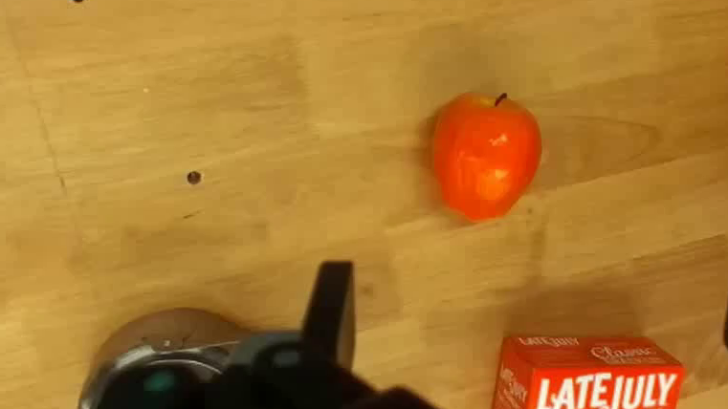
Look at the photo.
Input: Which is closer to the camera if you compare the point at (61,182) and the point at (563,208)? Return JSON.
Output: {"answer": "point at (61,182)"}
Input: Checking: how far is the point at (43,192) from my camera right now in centimeters? Return JSON.
Output: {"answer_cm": 47.0}
Input: Camera-to-point at (192,300) range in centimeters? Return JSON.
Output: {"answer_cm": 50.7}
Input: Quick one: depth of the point at (231,337) in centimeters? Return JSON.
Output: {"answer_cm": 48.9}
Input: From where this photo was taken, how far away is the point at (51,395) in centimeters? Return JSON.
Output: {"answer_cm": 50.5}
Input: Looking at this photo, what's the depth of the point at (121,202) in centimeters? Return JSON.
Output: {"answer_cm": 48.1}
